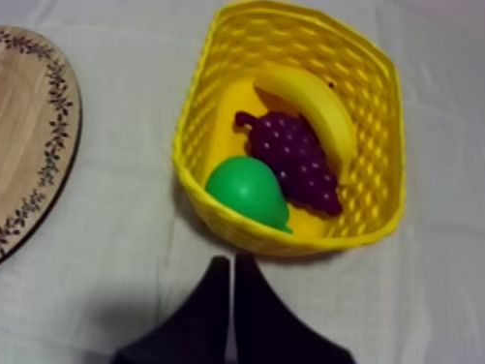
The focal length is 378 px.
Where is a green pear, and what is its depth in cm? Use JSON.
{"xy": [246, 189], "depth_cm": 28.8}
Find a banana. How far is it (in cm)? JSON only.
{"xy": [312, 106], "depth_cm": 32.1}
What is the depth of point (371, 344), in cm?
31.9
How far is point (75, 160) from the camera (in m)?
0.330
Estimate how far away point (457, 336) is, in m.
0.338
